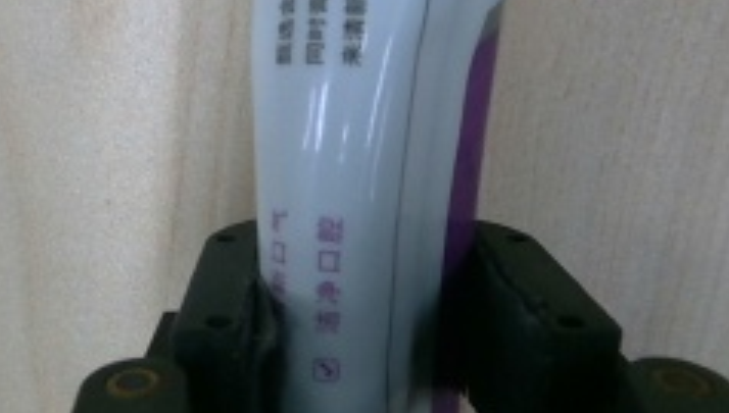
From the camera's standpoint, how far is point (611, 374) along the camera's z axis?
0.066 metres

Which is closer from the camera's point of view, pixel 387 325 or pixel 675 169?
pixel 387 325

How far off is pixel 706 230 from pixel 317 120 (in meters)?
0.080

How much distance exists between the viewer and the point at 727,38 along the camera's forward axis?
0.344 ft

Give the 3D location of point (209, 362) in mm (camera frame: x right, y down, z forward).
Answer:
(-15, 16, 65)

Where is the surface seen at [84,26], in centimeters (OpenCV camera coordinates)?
(-4.2, -2.7, 9.8)

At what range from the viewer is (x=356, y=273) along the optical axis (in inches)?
2.46

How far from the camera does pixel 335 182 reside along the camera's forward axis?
0.061 meters

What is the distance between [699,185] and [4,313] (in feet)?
0.382

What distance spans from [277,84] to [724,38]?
0.077m

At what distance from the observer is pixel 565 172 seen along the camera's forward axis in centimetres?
10.8

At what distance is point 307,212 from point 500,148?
0.053 m

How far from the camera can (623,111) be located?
0.107 m

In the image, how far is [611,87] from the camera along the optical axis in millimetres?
105

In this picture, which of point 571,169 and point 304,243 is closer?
point 304,243

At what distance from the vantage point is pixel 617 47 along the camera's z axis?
10.4 cm

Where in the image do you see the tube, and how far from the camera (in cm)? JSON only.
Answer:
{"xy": [384, 136], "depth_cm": 6.0}
